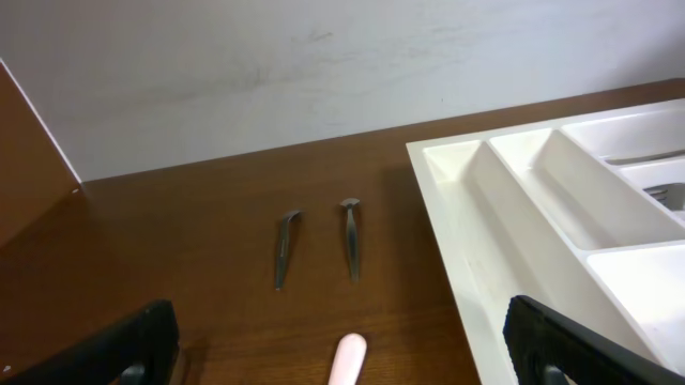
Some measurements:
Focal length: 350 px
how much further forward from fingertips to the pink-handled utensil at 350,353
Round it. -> 11 centimetres
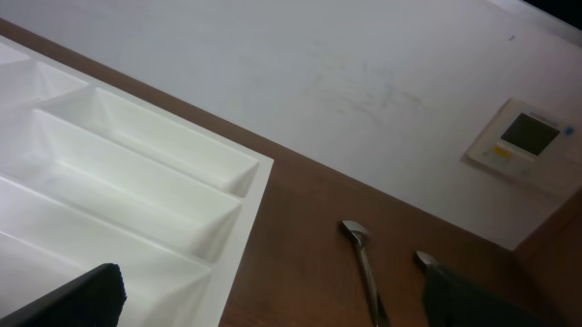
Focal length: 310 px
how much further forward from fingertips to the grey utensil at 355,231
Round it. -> 30 centimetres
